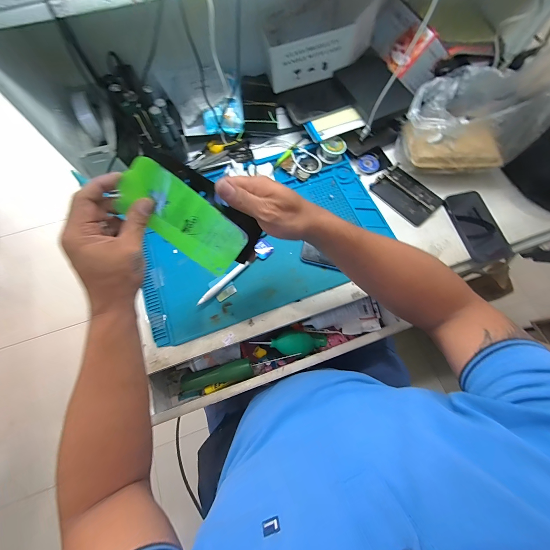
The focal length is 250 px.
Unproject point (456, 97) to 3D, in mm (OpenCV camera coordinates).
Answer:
(355, -347, 491)

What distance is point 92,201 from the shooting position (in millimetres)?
272

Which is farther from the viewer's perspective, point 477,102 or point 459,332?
point 477,102

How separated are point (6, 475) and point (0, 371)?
16.95 inches

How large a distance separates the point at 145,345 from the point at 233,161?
1.304 feet

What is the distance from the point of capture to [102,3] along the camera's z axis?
312 mm

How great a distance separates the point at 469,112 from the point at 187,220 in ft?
1.867

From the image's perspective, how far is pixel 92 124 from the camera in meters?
0.476

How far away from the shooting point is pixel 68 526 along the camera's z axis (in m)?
0.262

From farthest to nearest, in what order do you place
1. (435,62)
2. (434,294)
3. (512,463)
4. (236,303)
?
(435,62) → (236,303) → (434,294) → (512,463)

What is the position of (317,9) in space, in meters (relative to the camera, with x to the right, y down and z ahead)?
(0.090, -0.565, 0.534)

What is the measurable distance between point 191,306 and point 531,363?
1.457 feet

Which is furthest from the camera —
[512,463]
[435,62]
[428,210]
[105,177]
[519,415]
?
[435,62]

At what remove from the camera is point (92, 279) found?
279 mm

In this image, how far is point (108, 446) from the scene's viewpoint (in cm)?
29.3

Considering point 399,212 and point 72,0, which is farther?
point 399,212

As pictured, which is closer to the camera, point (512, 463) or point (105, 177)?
point (512, 463)

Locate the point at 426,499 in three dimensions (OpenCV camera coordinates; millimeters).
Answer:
(106, 156, 176)

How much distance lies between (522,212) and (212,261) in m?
0.631

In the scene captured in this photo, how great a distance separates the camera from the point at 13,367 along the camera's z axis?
117.1cm

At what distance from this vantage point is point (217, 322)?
1.424 ft

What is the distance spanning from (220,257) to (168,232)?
0.073 metres

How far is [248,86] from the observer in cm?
58.4
